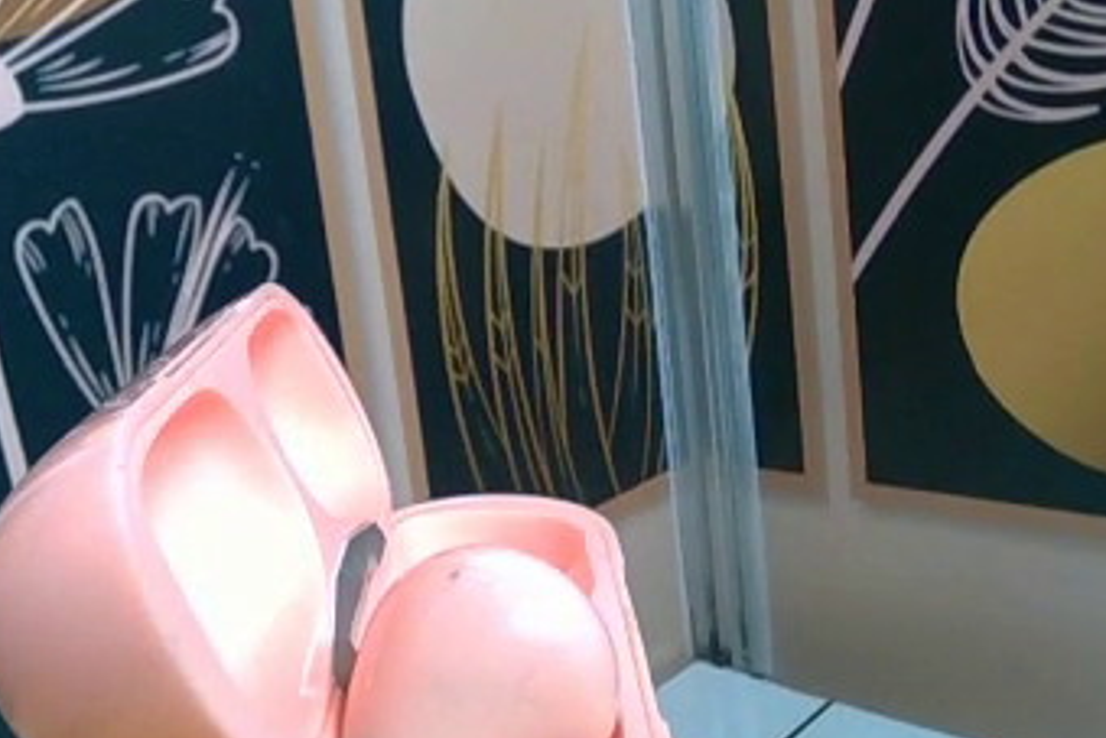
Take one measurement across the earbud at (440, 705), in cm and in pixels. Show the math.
Physical size ≈ 1.5 cm
Opposite edges: (346, 705), (616, 705)
Size in pixels = 616 - 346 = 270 px
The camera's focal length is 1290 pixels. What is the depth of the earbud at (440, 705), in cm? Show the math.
Depth = focal length · physical size / size in pixels = 1290 · 1.5 / 270 = 7.2 cm
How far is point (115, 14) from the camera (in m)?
0.543
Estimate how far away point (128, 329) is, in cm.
55.7
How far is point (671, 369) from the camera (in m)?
0.832
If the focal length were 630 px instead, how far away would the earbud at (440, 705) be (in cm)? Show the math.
Depth = focal length · physical size / size in pixels = 630 · 1.5 / 270 = 3.5 cm
